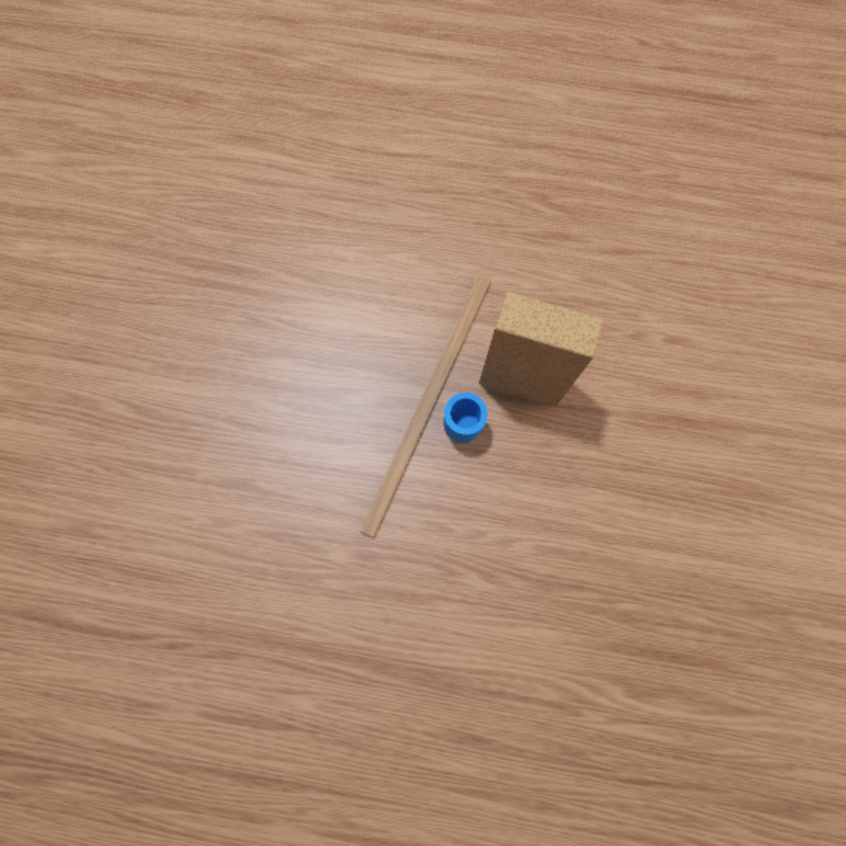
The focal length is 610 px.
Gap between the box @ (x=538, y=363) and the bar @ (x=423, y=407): 2.1 cm
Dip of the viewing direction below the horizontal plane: 75°
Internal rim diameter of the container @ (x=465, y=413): 2.1 cm
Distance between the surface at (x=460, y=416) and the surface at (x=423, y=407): 2.8 cm
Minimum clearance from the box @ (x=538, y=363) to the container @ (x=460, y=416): 1.9 cm
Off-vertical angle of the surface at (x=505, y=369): 0°
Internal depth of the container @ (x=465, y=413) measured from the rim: 2.4 cm
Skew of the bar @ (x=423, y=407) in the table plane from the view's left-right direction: 66°
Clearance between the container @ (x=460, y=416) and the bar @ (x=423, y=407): 1.1 cm
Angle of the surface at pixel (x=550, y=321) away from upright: 90°
